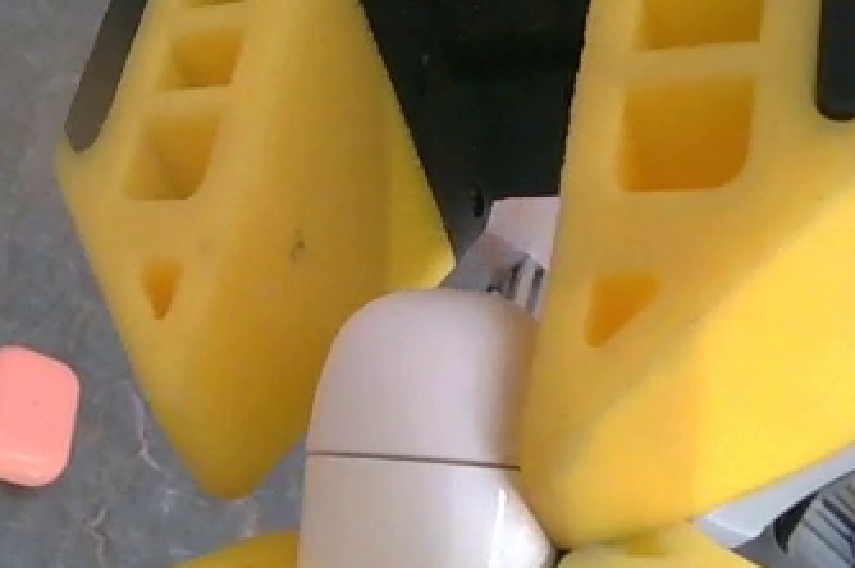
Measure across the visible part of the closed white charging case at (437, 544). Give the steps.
True size ≈ 1.9 cm
Opposite edges: (298, 544), (554, 544)
Size in pixels = 554 - 298 = 256 px
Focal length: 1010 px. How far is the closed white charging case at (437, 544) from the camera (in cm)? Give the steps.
Distance = focal length * true size / size in pixels = 1010 * 1.9 / 256 = 7.5 cm
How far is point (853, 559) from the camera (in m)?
0.866
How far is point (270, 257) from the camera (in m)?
0.100
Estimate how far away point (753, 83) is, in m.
0.079
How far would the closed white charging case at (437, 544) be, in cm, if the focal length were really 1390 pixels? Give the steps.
Distance = focal length * true size / size in pixels = 1390 * 1.9 / 256 = 10.3 cm
